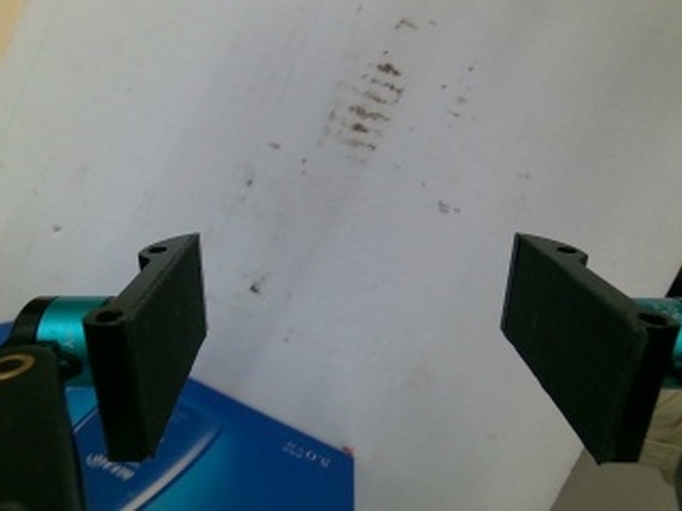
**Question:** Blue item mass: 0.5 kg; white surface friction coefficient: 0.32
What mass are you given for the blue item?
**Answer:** 0.5 kg

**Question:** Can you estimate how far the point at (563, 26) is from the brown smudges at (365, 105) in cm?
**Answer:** 14.3 centimetres

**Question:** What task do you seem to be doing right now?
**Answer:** Unclear; my gripper is open and empty

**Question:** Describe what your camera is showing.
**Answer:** Two black gripper fingers are spread apart above a whitish surface marked with dark smudges, with a blue printed item at the lower left.

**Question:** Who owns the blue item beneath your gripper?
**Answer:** I can't tell who owns it from the image.

